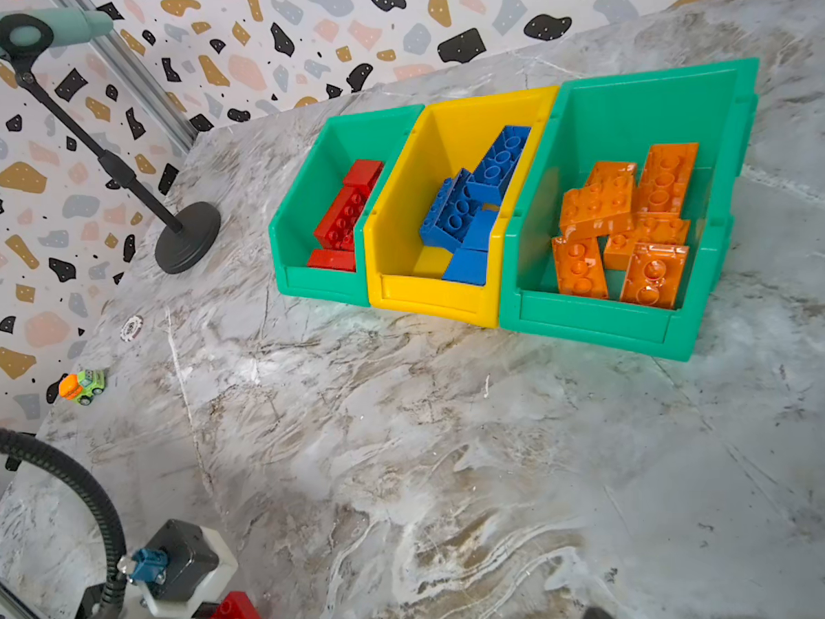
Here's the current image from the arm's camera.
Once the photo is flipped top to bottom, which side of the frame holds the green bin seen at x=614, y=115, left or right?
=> right
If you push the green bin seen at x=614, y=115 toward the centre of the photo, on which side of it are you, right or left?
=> right
